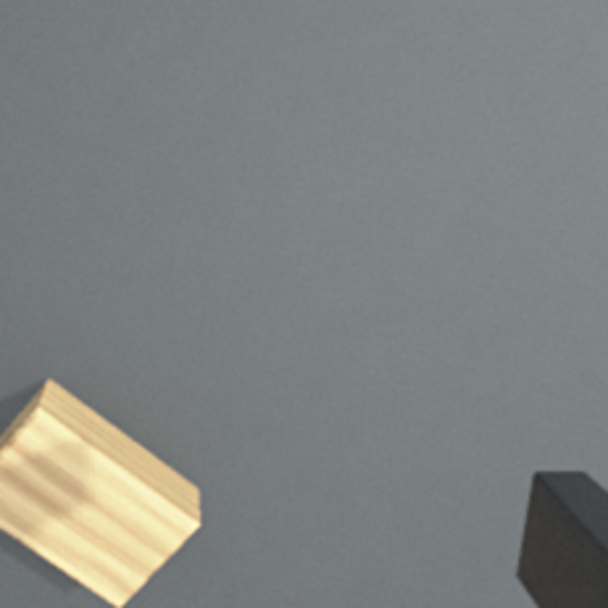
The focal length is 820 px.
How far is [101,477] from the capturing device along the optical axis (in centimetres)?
19.0

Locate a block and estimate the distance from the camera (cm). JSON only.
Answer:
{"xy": [82, 496], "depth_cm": 19.1}

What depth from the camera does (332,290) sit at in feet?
0.673

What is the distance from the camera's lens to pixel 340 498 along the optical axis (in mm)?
222

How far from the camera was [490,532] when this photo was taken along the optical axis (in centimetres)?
23.2

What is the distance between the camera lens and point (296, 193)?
19.7 cm

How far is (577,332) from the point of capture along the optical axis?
0.218 meters

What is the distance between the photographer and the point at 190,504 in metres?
0.204

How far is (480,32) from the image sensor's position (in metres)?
0.193
